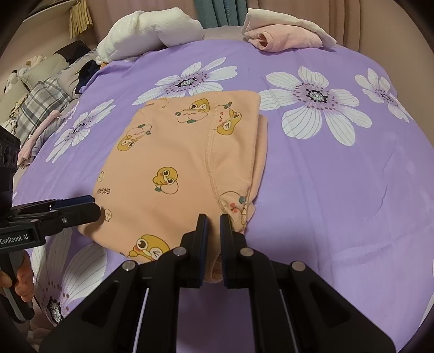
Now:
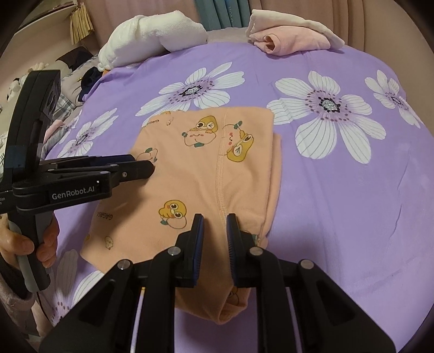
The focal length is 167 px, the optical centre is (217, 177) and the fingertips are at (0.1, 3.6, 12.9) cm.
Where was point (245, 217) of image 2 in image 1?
[232, 180]
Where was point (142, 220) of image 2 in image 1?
[138, 190]
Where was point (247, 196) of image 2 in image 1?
[234, 161]
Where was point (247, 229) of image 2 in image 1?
[234, 191]
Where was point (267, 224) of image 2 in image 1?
[253, 190]
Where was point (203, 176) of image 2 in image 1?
[194, 146]
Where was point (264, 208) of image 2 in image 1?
[250, 172]
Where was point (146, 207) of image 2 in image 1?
[141, 177]
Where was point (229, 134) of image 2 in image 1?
[220, 113]
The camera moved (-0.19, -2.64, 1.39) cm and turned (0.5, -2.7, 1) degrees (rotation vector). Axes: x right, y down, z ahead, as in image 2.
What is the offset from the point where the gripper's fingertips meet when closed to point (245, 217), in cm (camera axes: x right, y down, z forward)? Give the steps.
Match in image 1: (232, 180)
Lens distortion: small
With the camera's turn undone = (232, 180) rotated by (-0.5, 2.7, -1) degrees = (240, 181)
Parallax in y = 181 - 217 = -36 px
Pixels from centre = 181 - 177 = 4 px
Depth = (focal length * move down - pixels from centre * move ahead) / parallax = (167 * (-2.64) - 4 * 1.39) / (-36) = (-440.88 - 5.56) / (-36) = -446.44 / (-36) = 12.4 cm
Right of the camera = (x - centre x) * depth / focal length = (245 - 217) * 12.4 / 167 = 2.1 cm
Down from the camera = (y - centre y) * depth / focal length = (217 - 177) * 12.4 / 167 = 3.0 cm
Offset = (right, down, depth) - fingertips = (2.1, 3.0, 12.4) - (0.1, 3.6, 12.9) = (2.0, -0.6, -0.5) cm
Would closing now pinch that exact spot? maybe
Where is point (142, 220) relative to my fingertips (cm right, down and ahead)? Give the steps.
Match in image 1: (138, 190)
Lens distortion: too large to triangulate
Estimated depth: about 13.1 cm
Right of the camera: about -6.5 cm
Down from the camera: about 3.7 cm
Offset = (right, down, depth) - fingertips = (-6.5, 3.7, 13.1) - (0.1, 3.6, 12.9) = (-6.6, 0.1, 0.2) cm
Would closing now pinch that exact spot? no
